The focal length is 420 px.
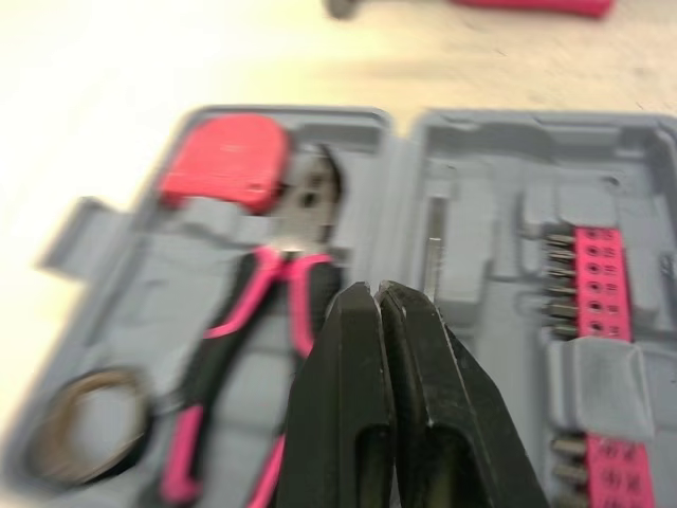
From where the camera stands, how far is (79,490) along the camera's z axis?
139 mm

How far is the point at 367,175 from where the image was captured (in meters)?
0.193

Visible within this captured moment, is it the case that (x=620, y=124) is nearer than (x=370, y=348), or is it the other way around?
(x=370, y=348)

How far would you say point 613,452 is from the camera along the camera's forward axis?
0.397 feet

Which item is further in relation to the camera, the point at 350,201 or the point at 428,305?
the point at 350,201

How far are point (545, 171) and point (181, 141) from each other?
7.38 inches

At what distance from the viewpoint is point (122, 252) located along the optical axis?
18.9cm

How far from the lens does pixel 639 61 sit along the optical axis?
0.740ft

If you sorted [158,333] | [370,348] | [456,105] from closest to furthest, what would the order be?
[370,348]
[158,333]
[456,105]

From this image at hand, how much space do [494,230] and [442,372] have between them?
4.61 inches

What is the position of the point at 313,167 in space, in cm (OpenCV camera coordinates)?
(-1.3, -4.2, 19.8)

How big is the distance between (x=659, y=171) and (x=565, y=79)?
0.083 meters

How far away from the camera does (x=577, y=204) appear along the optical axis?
163mm

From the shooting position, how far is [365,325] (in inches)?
2.89

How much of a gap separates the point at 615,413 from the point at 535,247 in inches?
2.54

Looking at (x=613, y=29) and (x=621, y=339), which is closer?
(x=621, y=339)

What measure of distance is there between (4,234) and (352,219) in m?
0.207

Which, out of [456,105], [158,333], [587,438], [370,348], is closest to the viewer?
[370,348]

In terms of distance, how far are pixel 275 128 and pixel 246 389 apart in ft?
0.431

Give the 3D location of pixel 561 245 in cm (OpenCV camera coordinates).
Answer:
(8.6, -0.4, 16.1)

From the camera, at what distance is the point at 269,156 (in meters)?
0.207

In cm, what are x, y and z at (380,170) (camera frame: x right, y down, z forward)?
(1.8, -3.9, 19.3)

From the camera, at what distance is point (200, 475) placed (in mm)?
140
